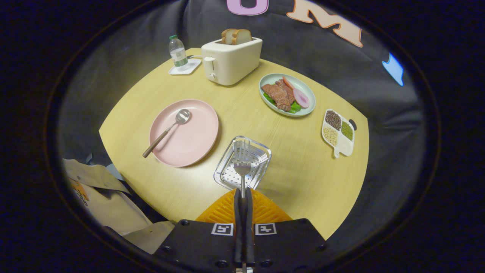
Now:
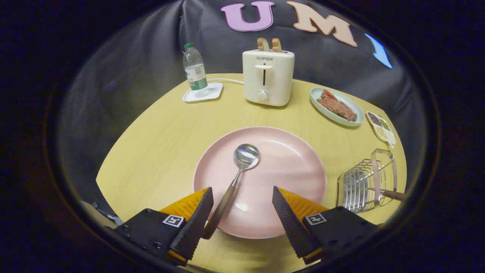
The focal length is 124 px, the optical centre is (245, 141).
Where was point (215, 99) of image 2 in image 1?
[188, 74]
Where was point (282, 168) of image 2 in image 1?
[197, 128]
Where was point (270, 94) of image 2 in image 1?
[217, 76]
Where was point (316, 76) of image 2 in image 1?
[299, 62]
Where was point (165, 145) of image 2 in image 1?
[148, 105]
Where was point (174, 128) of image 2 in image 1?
[156, 94]
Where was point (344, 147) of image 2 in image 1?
[261, 128]
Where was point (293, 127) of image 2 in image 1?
[225, 103]
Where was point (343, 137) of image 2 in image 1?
[267, 120]
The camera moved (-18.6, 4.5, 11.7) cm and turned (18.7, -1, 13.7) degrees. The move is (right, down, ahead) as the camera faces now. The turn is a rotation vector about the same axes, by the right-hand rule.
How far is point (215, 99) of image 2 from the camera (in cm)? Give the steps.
In image 1: (188, 74)
Lens distortion: too large to triangulate
Estimated depth ≈ 37.7 cm
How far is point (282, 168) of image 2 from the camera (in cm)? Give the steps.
In image 1: (197, 128)
Lens distortion: too large to triangulate
Estimated depth ≈ 20.7 cm
